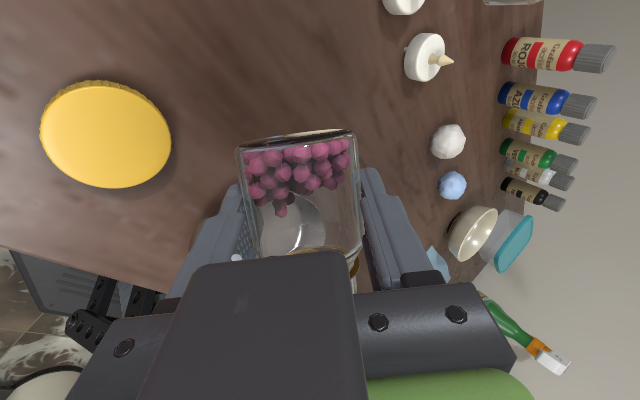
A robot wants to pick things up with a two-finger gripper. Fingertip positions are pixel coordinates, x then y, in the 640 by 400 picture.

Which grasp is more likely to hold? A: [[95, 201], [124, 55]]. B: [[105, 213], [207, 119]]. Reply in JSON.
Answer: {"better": "A", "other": "slips"}

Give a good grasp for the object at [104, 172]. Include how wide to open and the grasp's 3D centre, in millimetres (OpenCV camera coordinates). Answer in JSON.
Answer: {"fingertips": [[8, 138], [187, 130]], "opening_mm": 73, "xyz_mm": [-106, -34, 143]}

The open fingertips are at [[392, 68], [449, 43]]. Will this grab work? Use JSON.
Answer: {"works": true}

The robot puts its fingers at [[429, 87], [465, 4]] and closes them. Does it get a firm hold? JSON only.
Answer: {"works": false, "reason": "slips"}

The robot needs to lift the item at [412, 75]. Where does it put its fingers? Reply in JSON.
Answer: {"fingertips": [[412, 93], [432, 17]]}

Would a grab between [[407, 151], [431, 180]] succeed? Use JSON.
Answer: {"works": false, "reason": "misses"}

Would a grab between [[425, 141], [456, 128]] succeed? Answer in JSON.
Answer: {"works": true}

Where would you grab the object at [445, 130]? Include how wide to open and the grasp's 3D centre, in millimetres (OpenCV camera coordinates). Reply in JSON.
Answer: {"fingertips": [[422, 170], [458, 105]], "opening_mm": 78, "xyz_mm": [135, -69, 316]}

